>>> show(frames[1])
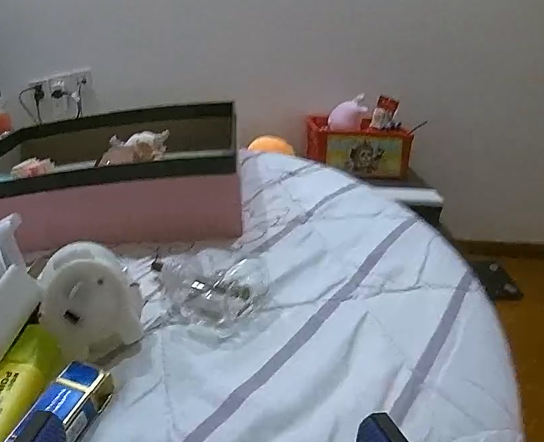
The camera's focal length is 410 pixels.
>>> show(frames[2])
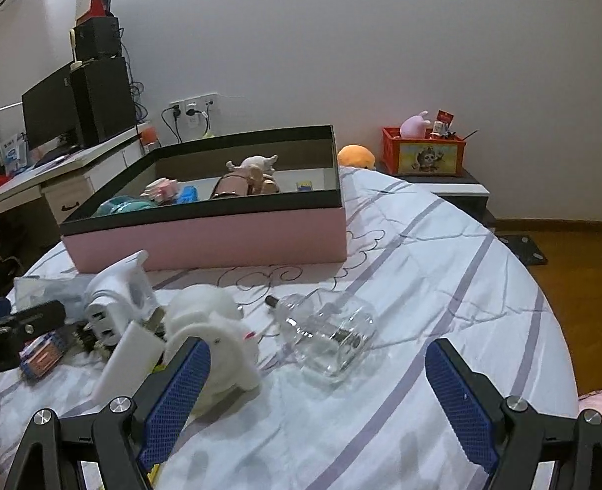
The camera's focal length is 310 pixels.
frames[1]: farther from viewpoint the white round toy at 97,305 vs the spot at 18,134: The spot at 18,134.
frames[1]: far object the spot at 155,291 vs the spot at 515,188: The spot at 515,188.
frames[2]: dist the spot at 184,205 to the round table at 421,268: 0.19 metres.
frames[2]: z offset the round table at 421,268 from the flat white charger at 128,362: 0.09 metres.
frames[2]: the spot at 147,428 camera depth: 0.06 metres.
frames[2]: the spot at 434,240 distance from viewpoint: 0.24 metres.
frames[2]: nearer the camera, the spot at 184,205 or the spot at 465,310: The spot at 465,310.
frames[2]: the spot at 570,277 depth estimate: 1.10 metres.
